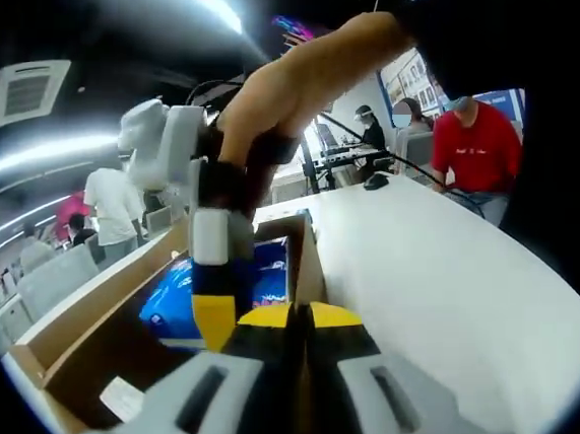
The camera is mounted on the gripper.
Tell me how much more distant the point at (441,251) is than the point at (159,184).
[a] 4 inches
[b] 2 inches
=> [a]
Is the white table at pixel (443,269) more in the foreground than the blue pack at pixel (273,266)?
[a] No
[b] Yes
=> [a]
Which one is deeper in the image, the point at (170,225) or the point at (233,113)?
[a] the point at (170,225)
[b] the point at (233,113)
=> [a]
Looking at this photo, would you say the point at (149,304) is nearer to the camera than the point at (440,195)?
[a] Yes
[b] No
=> [a]
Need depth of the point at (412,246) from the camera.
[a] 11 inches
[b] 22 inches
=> [a]
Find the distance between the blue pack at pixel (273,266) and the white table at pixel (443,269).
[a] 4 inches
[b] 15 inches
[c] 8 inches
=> [c]
